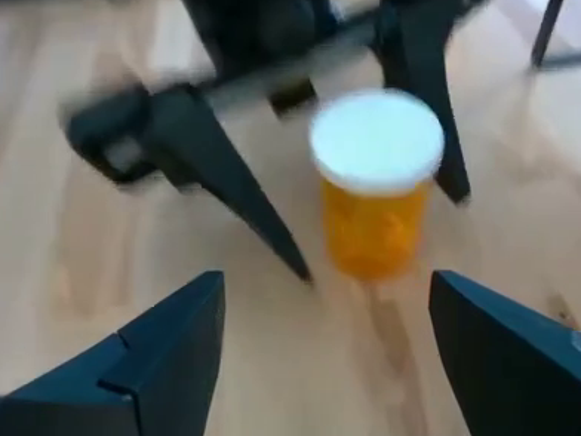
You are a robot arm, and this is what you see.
* **the bottle near (377,189)/the spot at pixel (574,387) farther from lens:** the bottle near (377,189)
* **distance from camera to the spot at pixel (331,181):** 16 centimetres
* **the spot at pixel (270,180) distance from lens:** 25 centimetres
* **distance from the spot at pixel (574,387) to the spot at pixel (331,181):** 11 centimetres
* **the bottle near (377,189) to the spot at pixel (516,433) dist:** 9 centimetres
* **d(the spot at pixel (344,128), the spot at pixel (442,356)):** 9 centimetres
